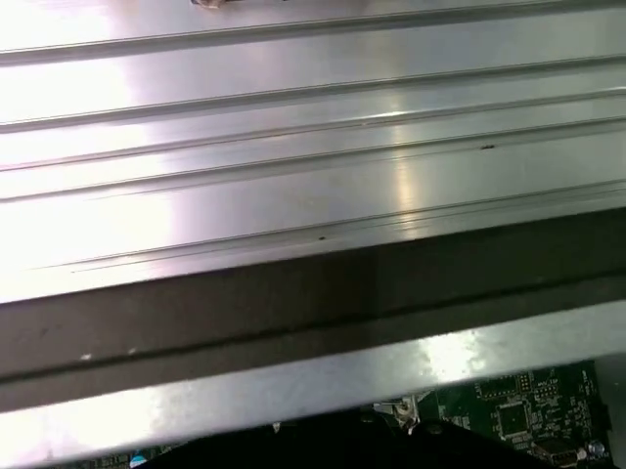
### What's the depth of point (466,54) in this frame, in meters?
0.232 meters, roughly.

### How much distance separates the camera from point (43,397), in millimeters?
Roughly 42 millimeters from the viewpoint.

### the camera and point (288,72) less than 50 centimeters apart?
Yes

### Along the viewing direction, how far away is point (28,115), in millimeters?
208 millimeters.

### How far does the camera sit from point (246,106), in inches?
Somewhere near 8.6 inches.

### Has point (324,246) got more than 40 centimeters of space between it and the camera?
No

